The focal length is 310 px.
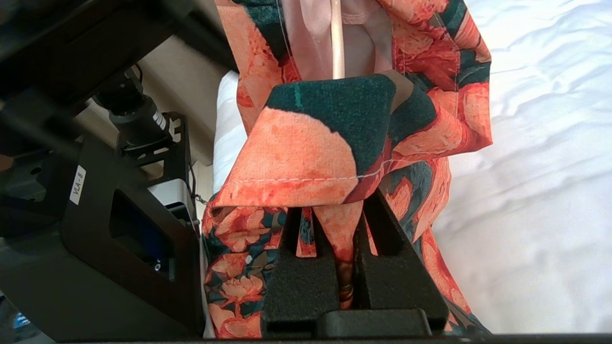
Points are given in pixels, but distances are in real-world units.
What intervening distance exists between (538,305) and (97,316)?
0.44 m

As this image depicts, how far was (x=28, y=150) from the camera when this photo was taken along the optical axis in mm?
284

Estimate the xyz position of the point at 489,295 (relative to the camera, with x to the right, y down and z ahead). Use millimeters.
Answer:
(184, 125, 306)

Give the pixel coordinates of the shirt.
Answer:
[306, 157]

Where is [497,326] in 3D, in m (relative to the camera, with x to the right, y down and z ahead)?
(0.183, 0.147, 0.289)

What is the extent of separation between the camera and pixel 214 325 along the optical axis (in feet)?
1.32

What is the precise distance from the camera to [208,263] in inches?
18.99

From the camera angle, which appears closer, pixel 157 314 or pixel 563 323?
pixel 563 323

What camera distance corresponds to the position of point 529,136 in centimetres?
37.7

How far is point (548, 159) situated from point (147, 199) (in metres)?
0.49

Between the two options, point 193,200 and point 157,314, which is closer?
point 157,314

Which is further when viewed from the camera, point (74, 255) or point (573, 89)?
point (573, 89)

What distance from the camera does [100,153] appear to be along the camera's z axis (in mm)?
331

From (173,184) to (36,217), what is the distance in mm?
301

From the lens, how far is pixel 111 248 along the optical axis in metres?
0.30

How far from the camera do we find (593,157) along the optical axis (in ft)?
1.10

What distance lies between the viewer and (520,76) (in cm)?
42.8

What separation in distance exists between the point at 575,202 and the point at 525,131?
10.5 cm
